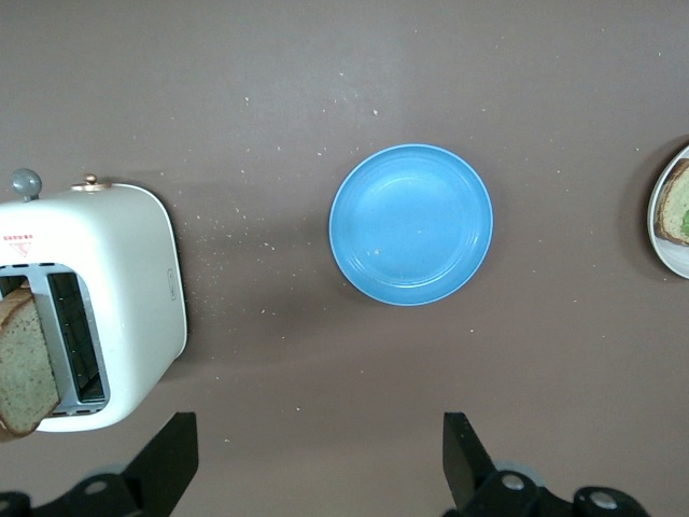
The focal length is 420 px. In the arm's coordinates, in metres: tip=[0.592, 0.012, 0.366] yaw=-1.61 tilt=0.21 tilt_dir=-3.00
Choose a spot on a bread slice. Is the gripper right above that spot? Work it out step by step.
Bread slice: pixel (29, 397)
Going straight down, the gripper lands at: (328, 226)
Offset right in the picture ≈ -0.254 m
Offset up in the picture ≈ -0.099 m
Picture right, in the arm's axes = (cos(yaw), sin(yaw)) = (cos(-1.61), sin(-1.61)) = (-0.039, -0.999)
Picture up, in the arm's axes = (-sin(yaw), cos(yaw)) = (0.999, -0.039)
Move = offset right * picture right + offset up * picture up = -0.254 * (-0.039, -0.999) + (-0.099) * (0.999, -0.039) = (-0.089, 0.258) m
New position = tip + move = (0.592, 0.012) + (-0.089, 0.258) = (0.503, 0.270) m
Distance to move = sqrt((-0.089)^2 + 0.258^2) = 0.273 m
Lined up (within 0.02 m)? 0.273 >= 0.02, so no
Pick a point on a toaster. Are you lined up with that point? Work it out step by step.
Toaster: pixel (92, 247)
Going straight down, the gripper lands at: (328, 226)
Offset right in the picture ≈ -0.201 m
Offset up in the picture ≈ 0.021 m (measured parallel to the ground, though from here the point appears below the landing spot)
Picture right, in the arm's axes = (cos(yaw), sin(yaw)) = (cos(-1.61), sin(-1.61)) = (-0.039, -0.999)
Picture up, in the arm's axes = (-sin(yaw), cos(yaw)) = (0.999, -0.039)
Move = offset right * picture right + offset up * picture up = -0.201 * (-0.039, -0.999) + 0.021 * (0.999, -0.039) = (0.029, 0.200) m
New position = tip + move = (0.592, 0.012) + (0.029, 0.200) = (0.621, 0.212) m
Distance to move = sqrt(0.029^2 + 0.200^2) = 0.202 m
Lined up (within 0.02 m)? 0.202 >= 0.02, so no
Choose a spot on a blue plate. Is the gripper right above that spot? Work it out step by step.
Blue plate: pixel (412, 210)
Going straight down, the gripper lands at: (328, 226)
Offset right in the picture ≈ 0.104 m
Offset up in the picture ≈ 0.019 m
Picture right, in the arm's axes = (cos(yaw), sin(yaw)) = (cos(-1.61), sin(-1.61)) = (-0.039, -0.999)
Picture up, in the arm's axes = (-sin(yaw), cos(yaw)) = (0.999, -0.039)
Move = offset right * picture right + offset up * picture up = 0.104 * (-0.039, -0.999) + 0.019 * (0.999, -0.039) = (0.015, -0.105) m
New position = tip + move = (0.592, 0.012) + (0.015, -0.105) = (0.607, -0.093) m
Distance to move = sqrt(0.015^2 + (-0.105)^2) = 0.106 m
Lined up (within 0.02 m)? 0.106 >= 0.02, so no
